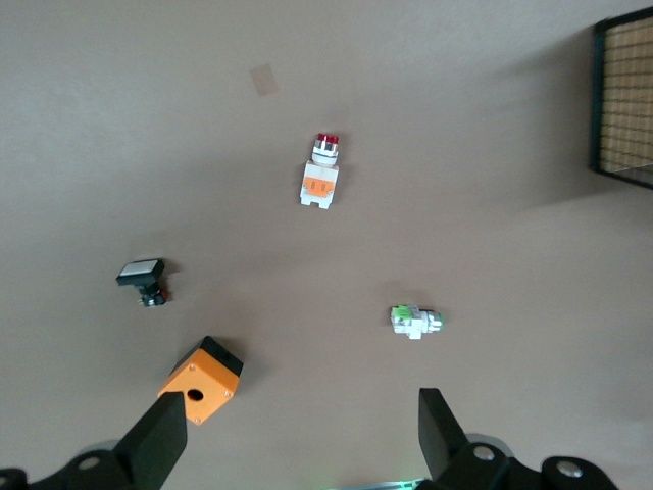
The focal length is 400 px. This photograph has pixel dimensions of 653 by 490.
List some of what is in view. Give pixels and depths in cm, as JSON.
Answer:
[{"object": "button", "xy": [321, 174], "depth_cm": 43.9}, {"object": "box", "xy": [201, 380], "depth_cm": 50.4}]

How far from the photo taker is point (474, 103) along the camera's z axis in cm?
43.5

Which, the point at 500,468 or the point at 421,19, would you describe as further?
the point at 421,19

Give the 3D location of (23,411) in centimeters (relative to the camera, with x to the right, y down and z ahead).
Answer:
(-47.6, 25.3, 61.2)

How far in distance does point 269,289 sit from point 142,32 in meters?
0.326

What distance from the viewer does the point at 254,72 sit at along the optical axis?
1.402 ft

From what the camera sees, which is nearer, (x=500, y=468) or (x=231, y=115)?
(x=500, y=468)

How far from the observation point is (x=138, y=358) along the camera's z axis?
0.571m

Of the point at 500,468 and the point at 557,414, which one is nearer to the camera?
the point at 500,468

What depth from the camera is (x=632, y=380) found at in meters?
0.571

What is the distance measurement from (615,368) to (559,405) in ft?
0.314

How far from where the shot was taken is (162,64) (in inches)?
16.77

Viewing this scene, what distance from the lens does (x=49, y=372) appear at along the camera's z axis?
0.583 m

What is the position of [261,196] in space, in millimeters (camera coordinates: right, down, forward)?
(-82, -64, 479)

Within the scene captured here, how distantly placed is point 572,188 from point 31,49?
0.629 metres

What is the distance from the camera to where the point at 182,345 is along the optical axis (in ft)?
1.844

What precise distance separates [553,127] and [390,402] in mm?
430

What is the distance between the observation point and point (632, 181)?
40.1 cm
